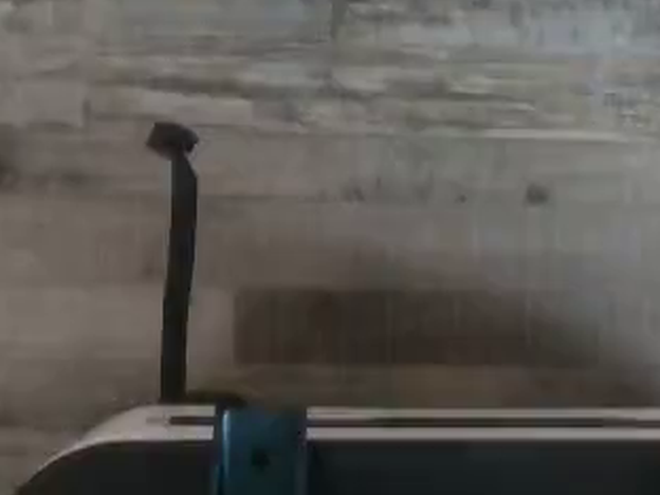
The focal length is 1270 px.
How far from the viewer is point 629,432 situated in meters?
0.638

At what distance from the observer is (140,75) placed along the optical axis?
95.8 cm

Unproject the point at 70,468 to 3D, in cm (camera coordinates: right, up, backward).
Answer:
(-12.4, -10.6, -63.8)

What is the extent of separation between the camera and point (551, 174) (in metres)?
0.934

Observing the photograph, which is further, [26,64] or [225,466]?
[26,64]

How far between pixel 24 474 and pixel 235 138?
291mm

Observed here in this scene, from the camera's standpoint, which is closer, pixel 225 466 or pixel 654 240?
pixel 225 466

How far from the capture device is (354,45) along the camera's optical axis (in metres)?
0.942

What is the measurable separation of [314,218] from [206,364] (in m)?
0.134

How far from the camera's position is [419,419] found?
26.74 inches

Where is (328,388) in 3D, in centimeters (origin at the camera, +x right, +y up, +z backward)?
(0.0, -10.4, -95.6)

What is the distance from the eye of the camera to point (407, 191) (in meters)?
0.944

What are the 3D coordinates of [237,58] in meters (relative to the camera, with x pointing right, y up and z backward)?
(-0.068, 0.140, -0.950)

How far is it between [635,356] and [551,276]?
87 mm

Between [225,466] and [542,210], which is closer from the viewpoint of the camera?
[225,466]

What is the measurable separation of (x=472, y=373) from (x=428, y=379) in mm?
33

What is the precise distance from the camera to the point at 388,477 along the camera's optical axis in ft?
2.069

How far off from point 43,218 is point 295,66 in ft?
0.711

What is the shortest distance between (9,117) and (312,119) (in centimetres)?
22.2

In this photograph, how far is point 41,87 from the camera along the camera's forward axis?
0.965 metres

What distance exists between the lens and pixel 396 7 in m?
0.938
